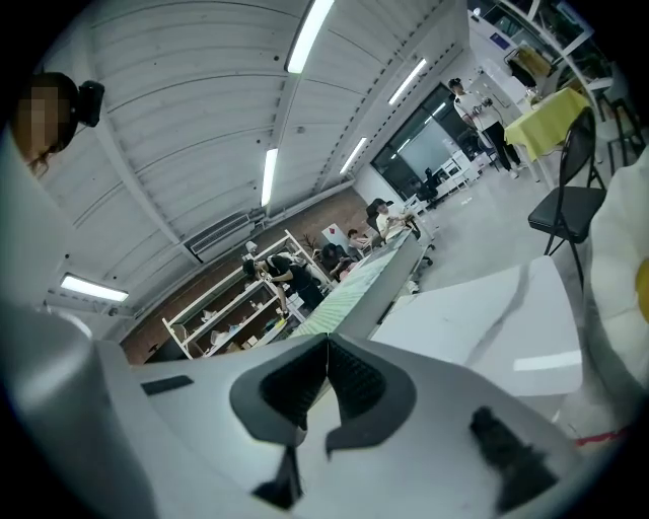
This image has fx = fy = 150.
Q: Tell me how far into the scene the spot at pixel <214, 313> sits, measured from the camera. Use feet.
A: 7.9 ft
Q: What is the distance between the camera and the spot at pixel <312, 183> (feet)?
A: 14.7 ft
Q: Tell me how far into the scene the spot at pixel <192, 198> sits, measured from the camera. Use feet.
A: 5.9 ft
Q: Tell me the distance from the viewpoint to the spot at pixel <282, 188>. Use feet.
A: 11.6 ft
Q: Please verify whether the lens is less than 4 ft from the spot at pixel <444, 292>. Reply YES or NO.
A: YES
